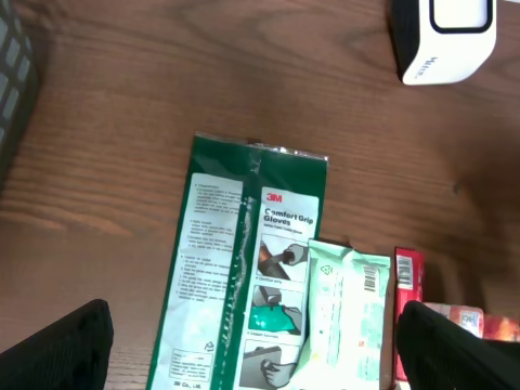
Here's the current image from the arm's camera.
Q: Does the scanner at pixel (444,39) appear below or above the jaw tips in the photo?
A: Above.
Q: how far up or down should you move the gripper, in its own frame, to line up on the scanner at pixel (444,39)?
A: Up 5.9 cm.
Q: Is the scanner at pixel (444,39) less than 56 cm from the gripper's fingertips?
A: Yes.
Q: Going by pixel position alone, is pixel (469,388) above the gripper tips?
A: No.
